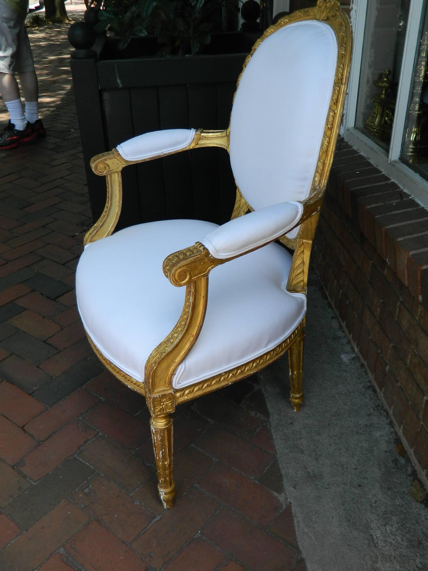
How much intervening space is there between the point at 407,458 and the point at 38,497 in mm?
1110

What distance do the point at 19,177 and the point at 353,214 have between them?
258 cm

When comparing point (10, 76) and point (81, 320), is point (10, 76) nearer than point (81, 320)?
No

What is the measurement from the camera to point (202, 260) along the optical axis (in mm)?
1146

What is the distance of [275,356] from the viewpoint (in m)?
1.46

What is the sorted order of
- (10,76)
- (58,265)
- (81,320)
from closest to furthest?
(81,320), (58,265), (10,76)

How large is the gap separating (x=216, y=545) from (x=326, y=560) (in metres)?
0.29

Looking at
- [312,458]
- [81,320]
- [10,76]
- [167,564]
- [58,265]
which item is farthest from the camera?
[10,76]

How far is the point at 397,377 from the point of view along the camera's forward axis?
5.48 feet

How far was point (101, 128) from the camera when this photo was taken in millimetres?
2328

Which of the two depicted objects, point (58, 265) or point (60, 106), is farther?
point (60, 106)

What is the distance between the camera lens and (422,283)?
1374 mm

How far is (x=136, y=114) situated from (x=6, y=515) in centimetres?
167

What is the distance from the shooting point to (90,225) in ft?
9.74

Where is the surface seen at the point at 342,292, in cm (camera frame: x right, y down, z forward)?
(52, 3, 213)

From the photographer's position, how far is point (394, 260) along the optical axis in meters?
1.52

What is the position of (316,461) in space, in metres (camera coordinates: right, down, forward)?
(0.32, 0.54, 1.61)

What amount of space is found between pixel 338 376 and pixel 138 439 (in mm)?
763

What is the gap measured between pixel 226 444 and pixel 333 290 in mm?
886

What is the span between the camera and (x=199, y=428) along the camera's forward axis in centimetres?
174

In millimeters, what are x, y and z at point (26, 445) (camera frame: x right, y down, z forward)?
(-602, 514, 1680)

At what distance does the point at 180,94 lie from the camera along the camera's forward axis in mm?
2314
